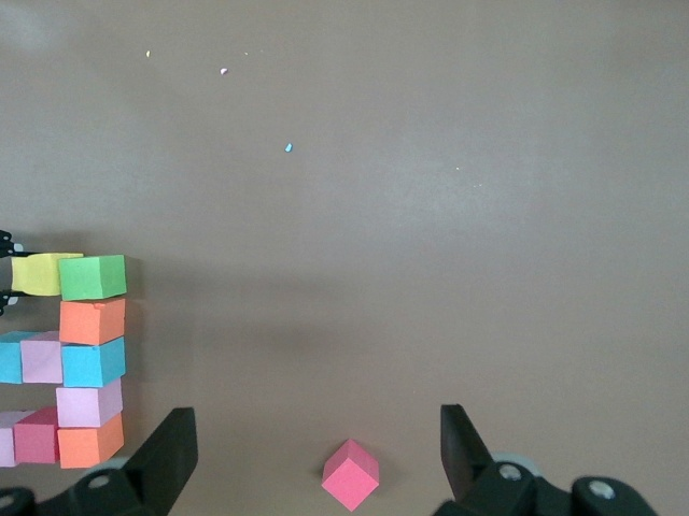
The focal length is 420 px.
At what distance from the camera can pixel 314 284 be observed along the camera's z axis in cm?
63.1

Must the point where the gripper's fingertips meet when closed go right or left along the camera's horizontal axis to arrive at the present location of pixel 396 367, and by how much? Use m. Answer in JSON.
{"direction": "right", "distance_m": 0.087}

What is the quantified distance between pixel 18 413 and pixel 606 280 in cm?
93.5

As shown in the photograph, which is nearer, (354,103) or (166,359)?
(354,103)

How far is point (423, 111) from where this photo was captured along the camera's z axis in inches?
23.65

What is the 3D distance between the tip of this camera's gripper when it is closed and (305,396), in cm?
50.9

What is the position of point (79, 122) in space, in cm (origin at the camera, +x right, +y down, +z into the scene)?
(-40.7, -20.9, 62.6)

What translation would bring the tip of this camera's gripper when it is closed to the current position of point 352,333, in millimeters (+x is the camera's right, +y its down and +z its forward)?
(19, 53, 471)

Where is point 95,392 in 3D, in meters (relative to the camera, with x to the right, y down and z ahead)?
(-0.366, 0.194, 0.601)

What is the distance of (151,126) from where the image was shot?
0.622 m

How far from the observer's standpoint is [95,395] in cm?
60.1

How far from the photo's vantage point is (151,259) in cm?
64.0

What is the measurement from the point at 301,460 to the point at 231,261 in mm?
332

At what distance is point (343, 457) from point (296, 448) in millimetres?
90

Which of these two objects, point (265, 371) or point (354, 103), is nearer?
point (354, 103)

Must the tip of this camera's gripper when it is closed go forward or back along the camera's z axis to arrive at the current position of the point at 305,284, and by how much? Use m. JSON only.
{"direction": "forward", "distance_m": 0.468}

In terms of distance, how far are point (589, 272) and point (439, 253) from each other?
0.222m

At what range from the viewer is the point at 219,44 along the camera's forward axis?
606 millimetres

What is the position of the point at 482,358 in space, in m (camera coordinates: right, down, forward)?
(0.205, 0.150, 0.628)

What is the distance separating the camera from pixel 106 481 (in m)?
0.102

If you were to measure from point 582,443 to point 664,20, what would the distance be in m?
0.621

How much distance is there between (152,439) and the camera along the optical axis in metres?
0.124

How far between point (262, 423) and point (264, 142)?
0.433 meters

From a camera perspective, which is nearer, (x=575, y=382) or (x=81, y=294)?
(x=81, y=294)

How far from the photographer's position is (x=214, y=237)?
63.2cm
